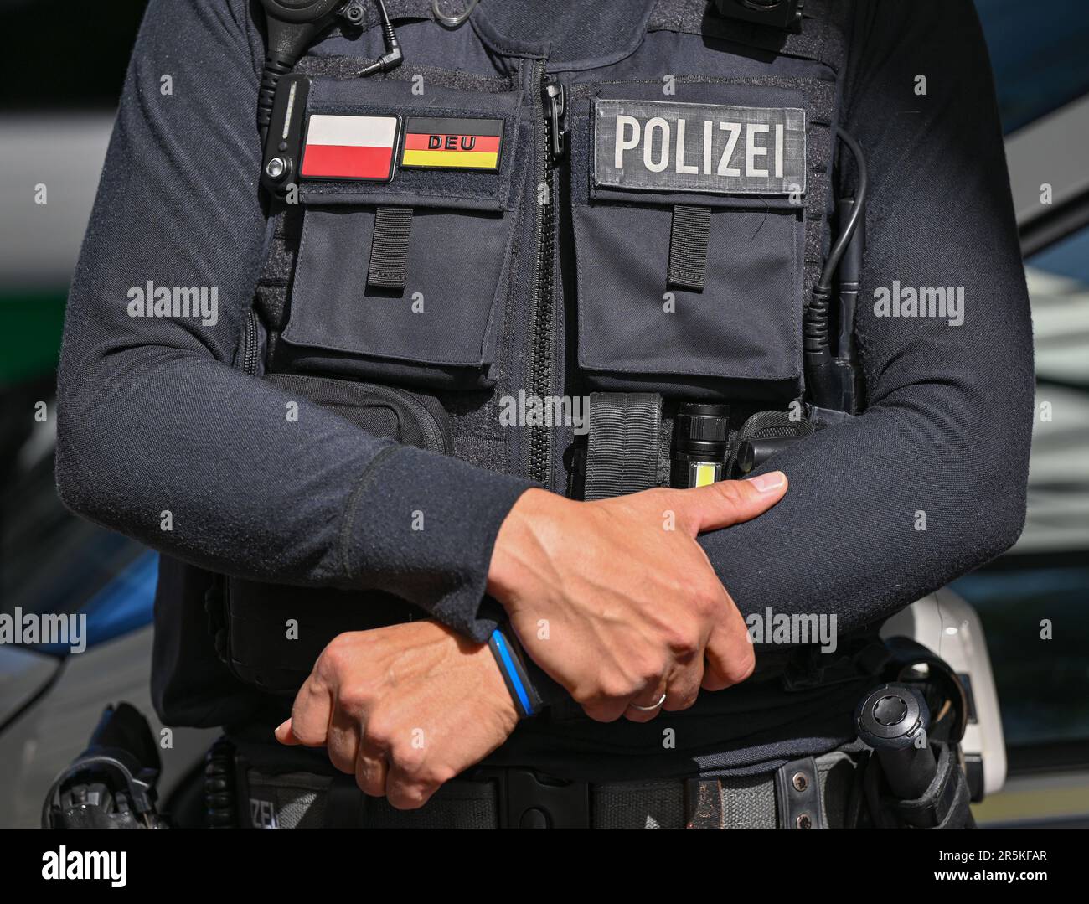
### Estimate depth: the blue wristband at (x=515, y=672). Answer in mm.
866 mm.

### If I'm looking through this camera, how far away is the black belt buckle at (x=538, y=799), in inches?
37.8 in.

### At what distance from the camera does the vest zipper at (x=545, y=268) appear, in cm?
97.1 cm.

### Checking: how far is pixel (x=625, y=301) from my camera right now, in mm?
951 mm.

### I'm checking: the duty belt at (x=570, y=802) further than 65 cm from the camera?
Yes.

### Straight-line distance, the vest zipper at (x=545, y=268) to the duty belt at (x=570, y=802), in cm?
32.5 cm.

